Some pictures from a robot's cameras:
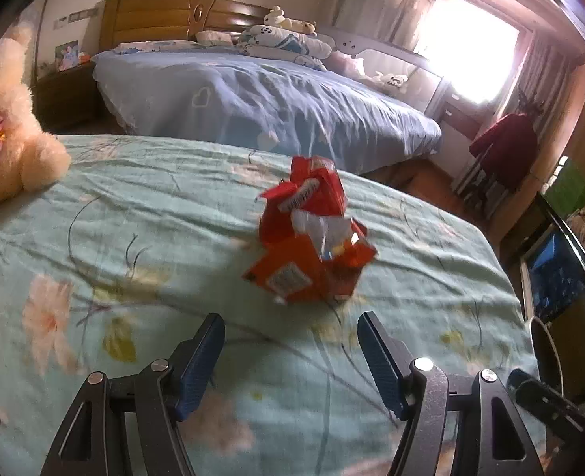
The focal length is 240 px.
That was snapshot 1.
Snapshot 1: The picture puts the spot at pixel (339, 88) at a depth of fifty-three centimetres.
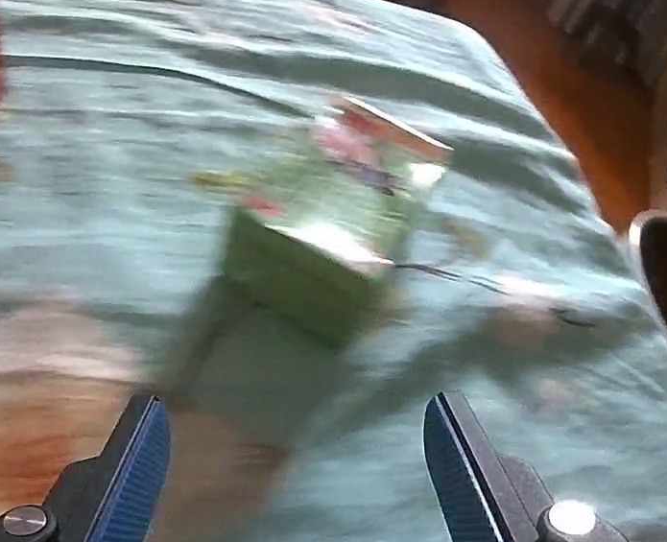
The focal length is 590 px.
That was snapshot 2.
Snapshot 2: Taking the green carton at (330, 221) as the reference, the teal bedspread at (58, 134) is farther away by three centimetres.
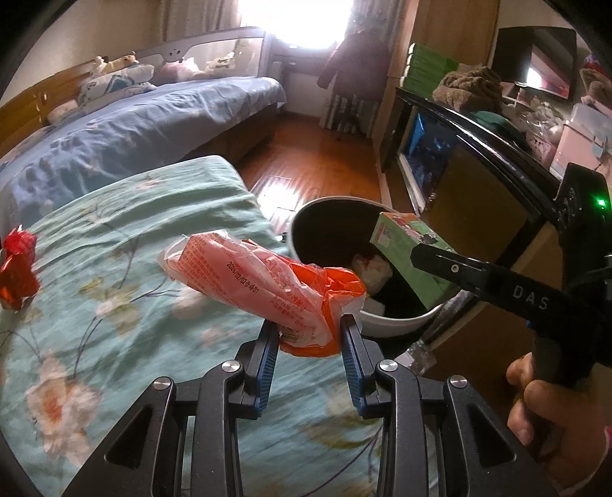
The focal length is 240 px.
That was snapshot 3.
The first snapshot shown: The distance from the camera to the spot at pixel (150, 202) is eighteen centimetres.
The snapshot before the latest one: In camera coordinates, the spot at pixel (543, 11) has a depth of two hundred thirty centimetres.
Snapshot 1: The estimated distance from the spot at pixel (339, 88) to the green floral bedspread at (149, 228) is fifty-six centimetres.
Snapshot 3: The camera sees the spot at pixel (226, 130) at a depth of ninety-three centimetres.
